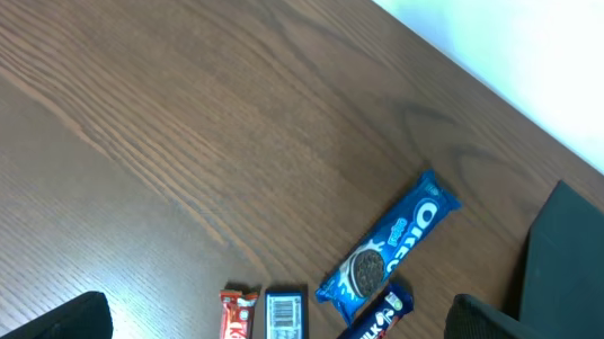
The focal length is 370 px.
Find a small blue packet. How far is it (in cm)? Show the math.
Location: (406, 223)
Endpoints: (334, 304), (442, 189)
Span in pixels = sqrt((442 - 334)^2 + (304 - 189)^2) = 158 px
Actual span: about 16.8 cm
Distance = focal length * actual span / span in pixels = 370 * 16.8 / 158 = 39.3 cm
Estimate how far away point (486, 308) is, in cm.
8.3
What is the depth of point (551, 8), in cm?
36.5
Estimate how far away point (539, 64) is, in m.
0.413
